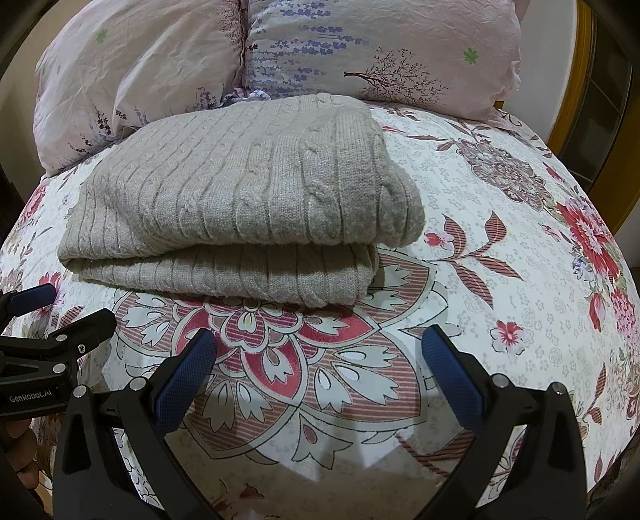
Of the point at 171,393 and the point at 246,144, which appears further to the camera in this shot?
the point at 246,144

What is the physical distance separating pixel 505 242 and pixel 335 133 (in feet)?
0.42

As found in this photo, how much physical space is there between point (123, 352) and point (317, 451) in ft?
0.34

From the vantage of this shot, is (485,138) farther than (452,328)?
Yes

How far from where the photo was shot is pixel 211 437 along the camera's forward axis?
0.07 meters

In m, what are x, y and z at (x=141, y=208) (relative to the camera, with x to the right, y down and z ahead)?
(-0.073, -0.022, 0.081)

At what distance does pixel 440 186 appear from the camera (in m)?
0.16

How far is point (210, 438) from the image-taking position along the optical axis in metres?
0.07

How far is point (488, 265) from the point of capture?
0.12m

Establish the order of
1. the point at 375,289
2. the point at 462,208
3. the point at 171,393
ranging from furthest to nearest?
the point at 462,208 > the point at 375,289 > the point at 171,393

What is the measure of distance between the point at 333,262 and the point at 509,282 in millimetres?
105

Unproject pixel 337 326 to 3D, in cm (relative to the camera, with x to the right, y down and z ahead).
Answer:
(0.8, 2.7, 10.2)

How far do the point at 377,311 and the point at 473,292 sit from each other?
0.05m

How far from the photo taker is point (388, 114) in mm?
240

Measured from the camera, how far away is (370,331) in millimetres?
100

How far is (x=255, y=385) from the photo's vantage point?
0.09m

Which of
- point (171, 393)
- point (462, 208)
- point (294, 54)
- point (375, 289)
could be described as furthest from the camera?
point (294, 54)

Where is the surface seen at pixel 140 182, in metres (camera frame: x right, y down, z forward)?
(-0.079, -0.035, 0.085)

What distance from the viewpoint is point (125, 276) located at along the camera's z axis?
104 mm

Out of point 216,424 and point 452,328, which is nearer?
point 216,424

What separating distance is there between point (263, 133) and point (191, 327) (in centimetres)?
9.6

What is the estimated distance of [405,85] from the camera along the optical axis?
0.23 m
